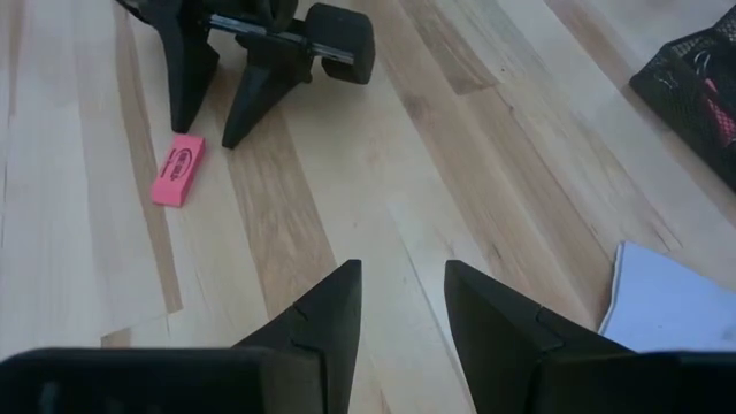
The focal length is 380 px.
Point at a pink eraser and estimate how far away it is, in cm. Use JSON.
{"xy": [169, 189], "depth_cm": 23.5}
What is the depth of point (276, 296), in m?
0.217
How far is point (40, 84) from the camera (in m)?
0.272
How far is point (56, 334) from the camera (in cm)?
20.1
